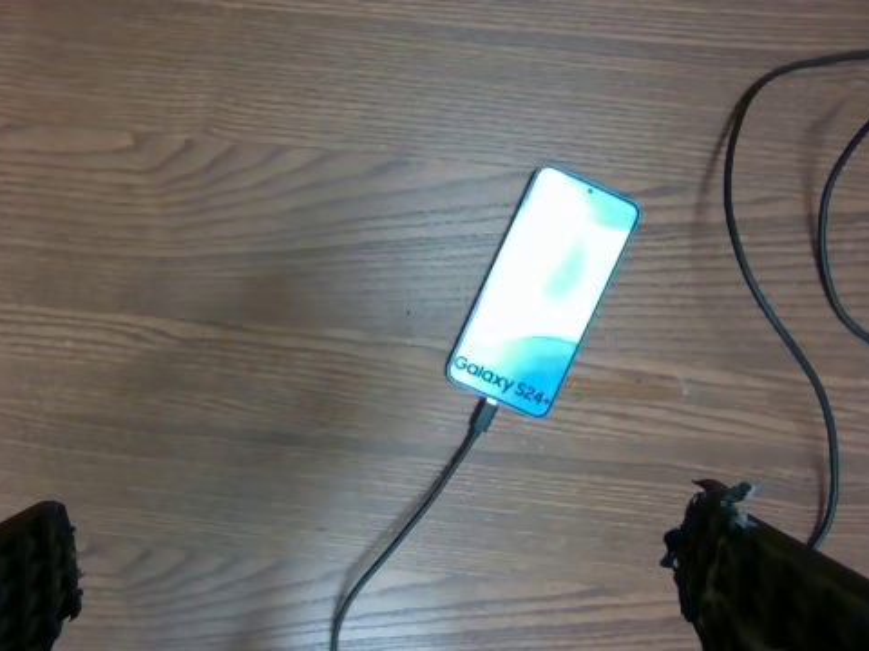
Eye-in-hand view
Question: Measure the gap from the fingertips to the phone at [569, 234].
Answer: 339 mm

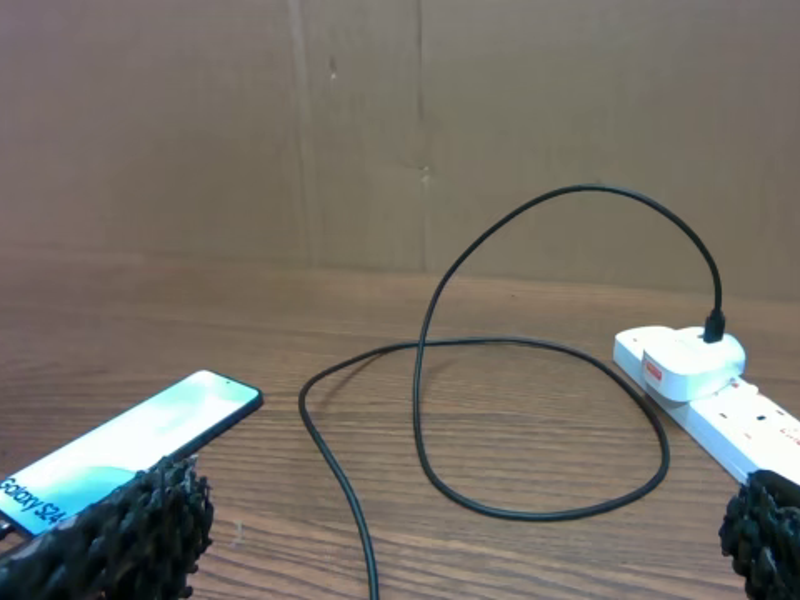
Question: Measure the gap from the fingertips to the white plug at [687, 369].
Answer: 312 mm

